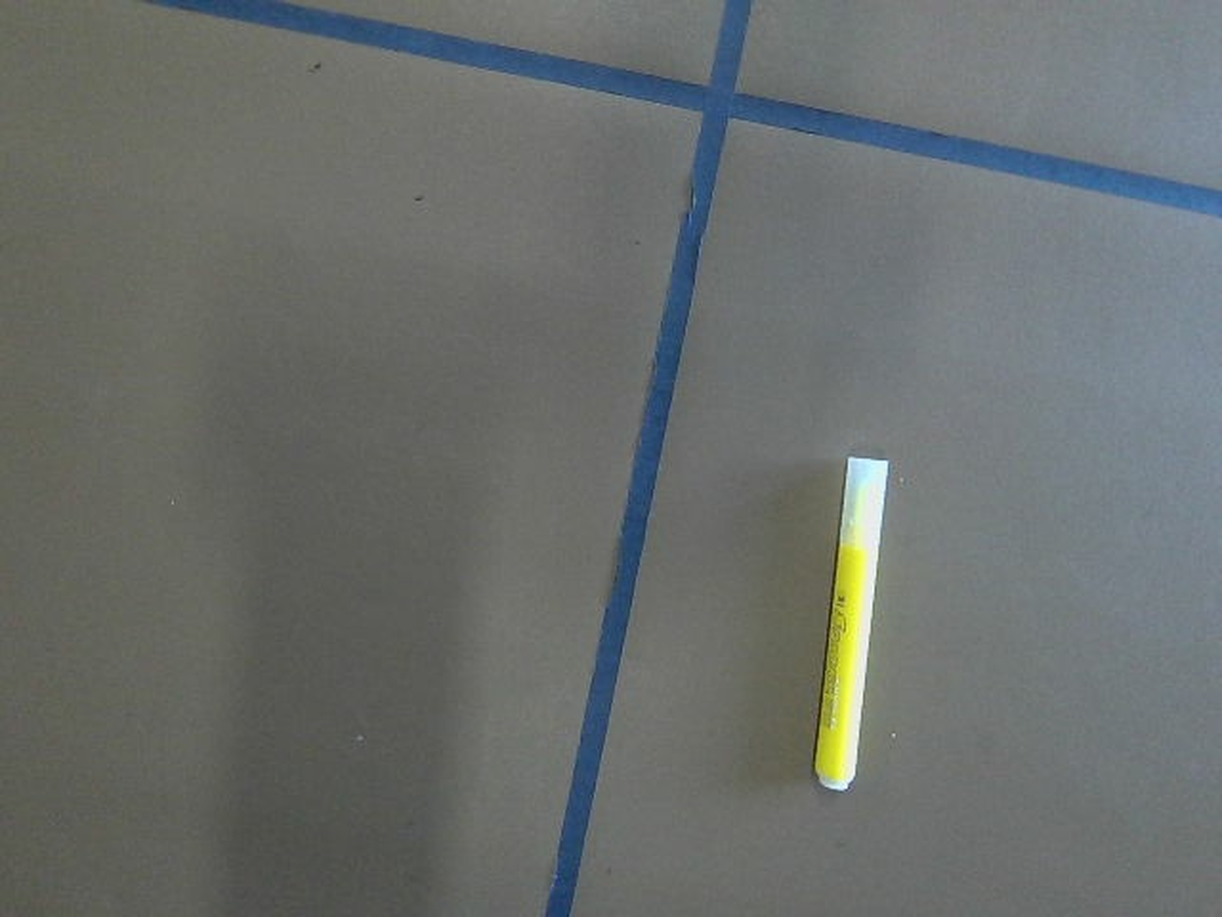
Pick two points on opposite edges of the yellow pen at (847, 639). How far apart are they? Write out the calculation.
Real span ~ 13.3 cm
Edges: (832, 787), (867, 459)
Span in pixels = sqrt((867 - 832)**2 + (787 - 459)**2) = 330 px
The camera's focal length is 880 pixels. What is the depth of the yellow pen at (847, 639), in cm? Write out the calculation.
Depth = focal length * real span / span in pixels = 880 * 13.3 / 330 = 35.5 cm
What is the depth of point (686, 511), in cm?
35.7
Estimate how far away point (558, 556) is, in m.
0.357
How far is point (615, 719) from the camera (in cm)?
36.0
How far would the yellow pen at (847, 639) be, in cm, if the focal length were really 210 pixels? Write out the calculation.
Depth = focal length * real span / span in pixels = 210 * 13.3 / 330 = 8.5 cm
